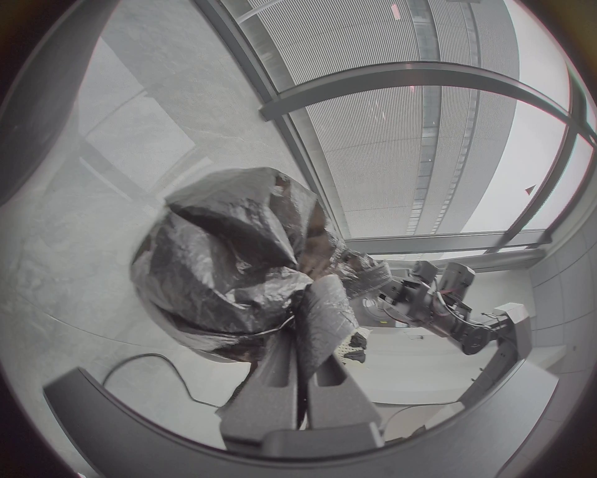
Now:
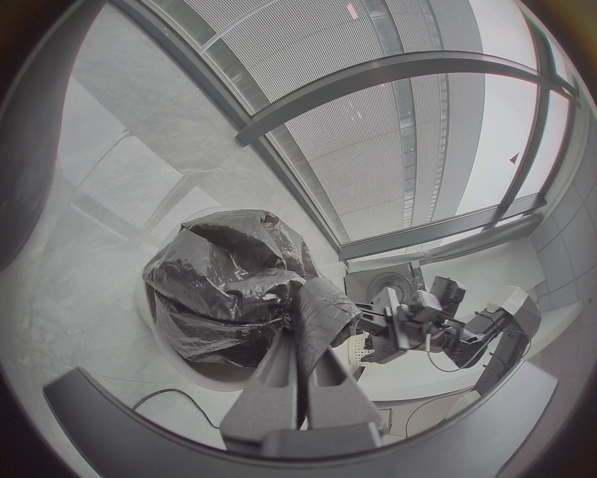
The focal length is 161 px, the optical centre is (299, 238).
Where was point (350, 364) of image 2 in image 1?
hidden
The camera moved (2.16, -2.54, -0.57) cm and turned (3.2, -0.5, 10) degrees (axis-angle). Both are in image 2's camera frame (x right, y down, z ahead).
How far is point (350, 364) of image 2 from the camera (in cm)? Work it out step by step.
In image 1: hidden, so can't triangulate
Estimated depth: about 127.5 cm
